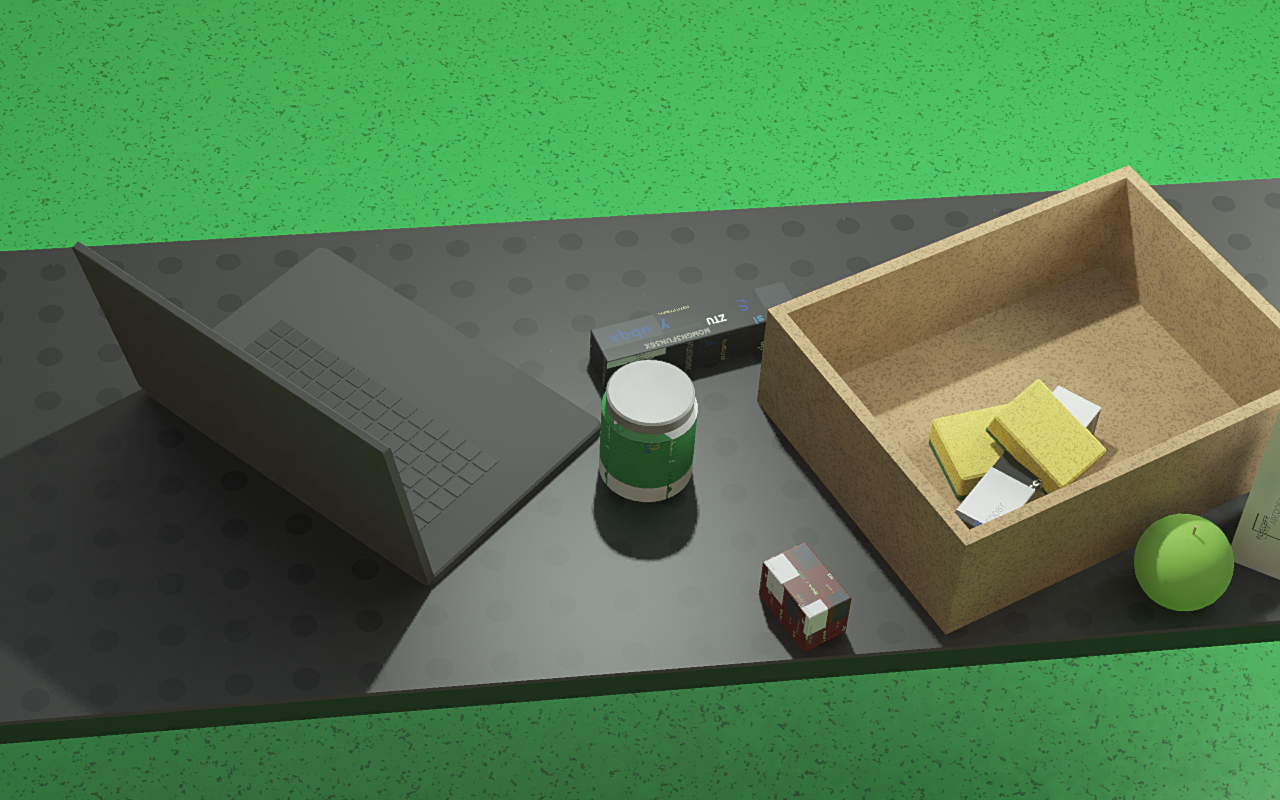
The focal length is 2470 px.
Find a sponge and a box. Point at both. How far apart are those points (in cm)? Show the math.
Sponge: pixel (1045, 437), depth ≈ 213.7 cm
Box: pixel (688, 333), depth ≈ 224.4 cm
Gap across the image ≈ 32.1 cm
Depth gap = 224.4 - 213.7 = 10.7 cm
Distance = sqrt(gap across the image^2 + depth gap^2) = sqrt(32.1^2 + 10.7^2) = 33.8 cm
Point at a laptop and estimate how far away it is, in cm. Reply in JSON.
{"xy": [372, 375], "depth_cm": 223.1}
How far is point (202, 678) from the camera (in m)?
2.015
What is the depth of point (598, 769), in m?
2.692
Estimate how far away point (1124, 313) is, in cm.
233.9
